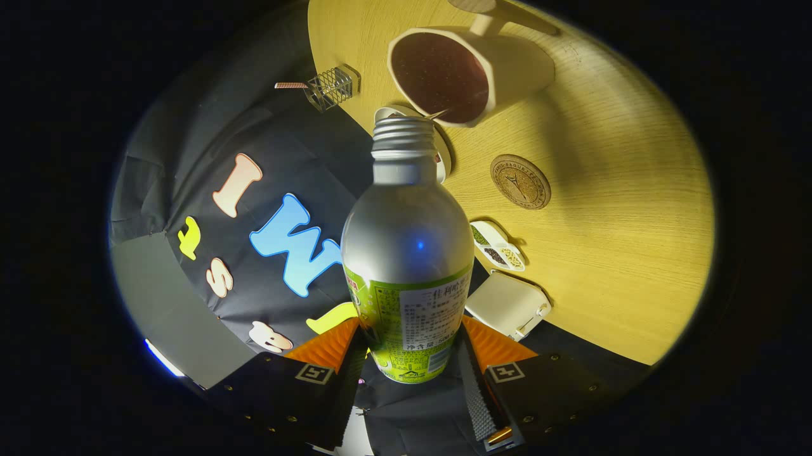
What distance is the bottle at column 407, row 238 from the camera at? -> It's roughly 7.4 cm from the lens.
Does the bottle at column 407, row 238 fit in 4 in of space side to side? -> yes
